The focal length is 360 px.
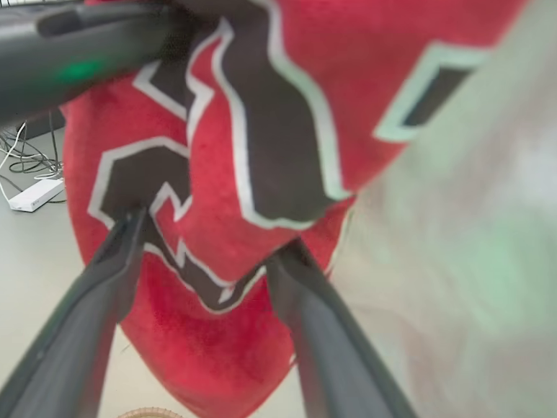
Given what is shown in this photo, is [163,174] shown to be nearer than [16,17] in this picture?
No

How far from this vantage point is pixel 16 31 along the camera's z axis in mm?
53

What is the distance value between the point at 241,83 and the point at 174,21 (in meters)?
0.03

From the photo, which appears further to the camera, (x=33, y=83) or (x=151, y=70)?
(x=151, y=70)

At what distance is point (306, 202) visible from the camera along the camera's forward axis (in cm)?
7.4

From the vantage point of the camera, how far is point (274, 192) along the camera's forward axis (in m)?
0.07

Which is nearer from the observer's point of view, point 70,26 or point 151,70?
point 70,26

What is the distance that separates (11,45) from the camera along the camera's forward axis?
0.05m

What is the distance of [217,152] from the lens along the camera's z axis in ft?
0.24

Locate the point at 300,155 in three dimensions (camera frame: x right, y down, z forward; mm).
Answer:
(4, -10, 69)

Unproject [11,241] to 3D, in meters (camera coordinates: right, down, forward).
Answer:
(-0.779, 0.100, 0.900)

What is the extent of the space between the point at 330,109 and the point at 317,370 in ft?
0.15

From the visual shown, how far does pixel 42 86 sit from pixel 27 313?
860 millimetres

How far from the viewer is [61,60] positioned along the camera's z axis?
59 mm

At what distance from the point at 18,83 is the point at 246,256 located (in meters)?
0.06

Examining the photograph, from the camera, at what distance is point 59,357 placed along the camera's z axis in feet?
0.19

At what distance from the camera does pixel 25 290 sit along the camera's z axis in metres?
0.75

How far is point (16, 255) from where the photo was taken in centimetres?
85.4

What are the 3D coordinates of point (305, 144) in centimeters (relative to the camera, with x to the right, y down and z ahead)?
(0.5, -1.2, 6.8)

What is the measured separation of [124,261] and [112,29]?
5.3cm

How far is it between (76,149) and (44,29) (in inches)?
1.49
